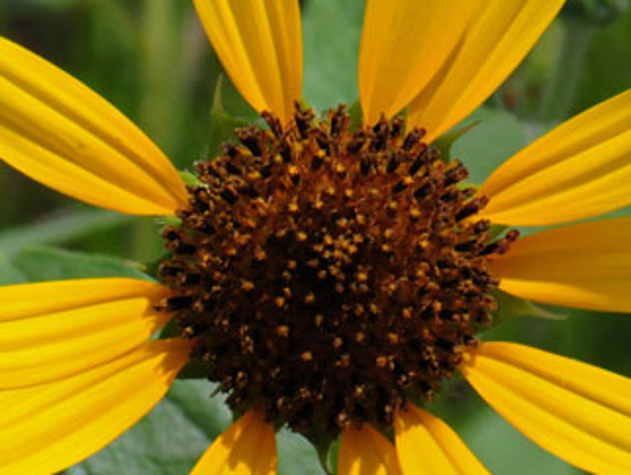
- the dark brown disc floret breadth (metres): 0.023
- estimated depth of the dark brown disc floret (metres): 0.151
